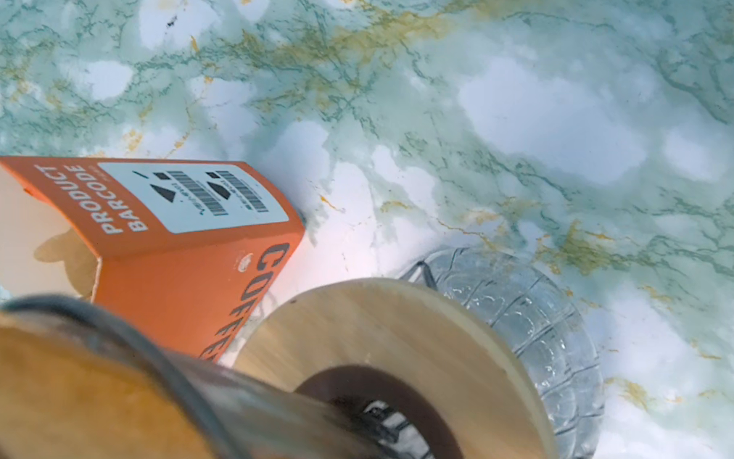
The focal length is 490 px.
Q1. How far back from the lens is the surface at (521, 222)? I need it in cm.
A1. 20.8 centimetres

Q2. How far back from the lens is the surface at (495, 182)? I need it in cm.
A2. 21.5 centimetres

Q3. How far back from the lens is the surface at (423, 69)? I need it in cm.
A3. 23.2 centimetres

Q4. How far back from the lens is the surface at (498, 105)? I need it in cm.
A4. 21.3 centimetres

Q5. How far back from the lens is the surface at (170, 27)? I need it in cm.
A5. 31.7 centimetres

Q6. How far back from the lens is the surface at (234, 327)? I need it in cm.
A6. 28.1 centimetres

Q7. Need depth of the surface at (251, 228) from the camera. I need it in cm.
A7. 23.3 centimetres

